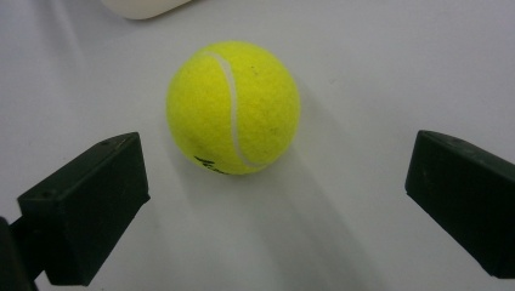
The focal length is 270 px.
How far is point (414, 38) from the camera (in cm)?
20.2
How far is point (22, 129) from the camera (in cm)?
18.0
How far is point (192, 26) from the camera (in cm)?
22.0
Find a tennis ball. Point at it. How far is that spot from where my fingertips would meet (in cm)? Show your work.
Where the fingertips would meet: pixel (277, 160), depth ≈ 11.2 cm
Tennis ball: pixel (233, 104), depth ≈ 10.7 cm
Forward = object depth - fingertip depth = 10.7 - 11.2 = -0.5 cm
Right of the fingertips ≈ -1.8 cm
Down from the fingertips ≈ -2.3 cm
Total distance = √(forward² + right² + down²) = √((-0.5)² + (-1.8)² + (-2.3)²) = 3.0 cm
